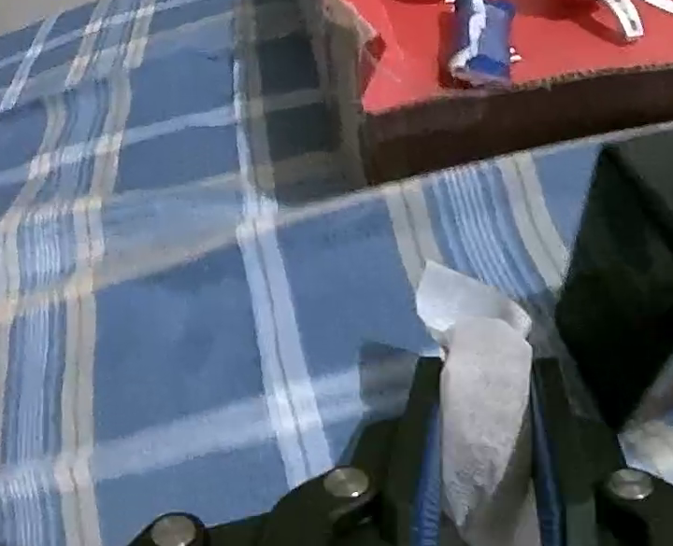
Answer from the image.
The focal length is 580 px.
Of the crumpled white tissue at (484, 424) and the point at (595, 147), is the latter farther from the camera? yep
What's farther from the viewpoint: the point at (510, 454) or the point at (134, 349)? That's the point at (134, 349).
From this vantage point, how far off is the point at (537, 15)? Roughly 26 centimetres.
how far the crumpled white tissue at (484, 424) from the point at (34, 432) Estimated: 13 centimetres.
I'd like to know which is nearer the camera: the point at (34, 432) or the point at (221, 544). The point at (221, 544) is closest.
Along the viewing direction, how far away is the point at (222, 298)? The point at (222, 298) sits about 17 centimetres away.
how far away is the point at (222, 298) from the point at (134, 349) About 3 centimetres.
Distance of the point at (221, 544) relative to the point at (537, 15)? The distance is about 28 centimetres.
